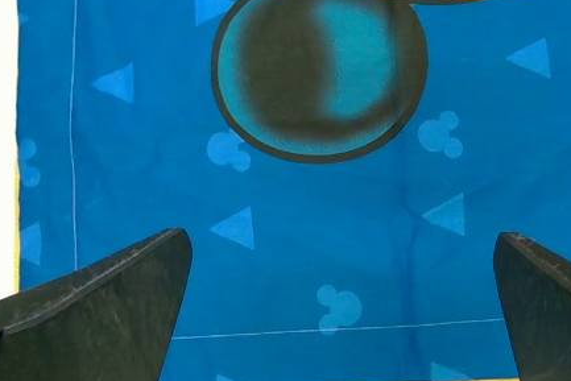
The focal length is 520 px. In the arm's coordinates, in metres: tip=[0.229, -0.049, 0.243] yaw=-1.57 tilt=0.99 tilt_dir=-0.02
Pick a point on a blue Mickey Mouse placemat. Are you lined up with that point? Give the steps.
Blue Mickey Mouse placemat: pixel (380, 121)
Spot straight below the gripper: (345, 238)
Offset right in the picture ~ 0.026 m
Offset up in the picture ~ 0.085 m
Picture right, in the arm's axes = (cos(yaw), sin(yaw)) = (cos(-1.57), sin(-1.57)) = (0.001, -1.000)
Picture up, in the arm's axes = (-sin(yaw), cos(yaw)) = (1.000, 0.001)
Move = offset right * picture right + offset up * picture up = 0.026 * (0.001, -1.000) + 0.085 * (1.000, 0.001) = (0.085, -0.026) m
New position = tip + move = (0.229, -0.049) + (0.085, -0.026) = (0.314, -0.075) m
Distance to move = sqrt(0.085**2 + (-0.026)**2) = 0.089 m
Lined up (within 0.02 m)? 0.089 >= 0.02, so no
